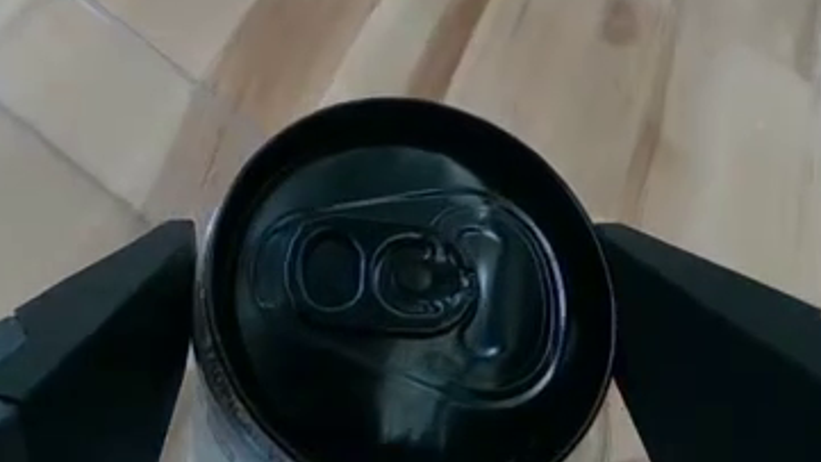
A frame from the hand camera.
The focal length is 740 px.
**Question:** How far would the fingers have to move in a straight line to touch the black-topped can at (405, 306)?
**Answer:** About 17 mm from the black-topped can at (405, 306).

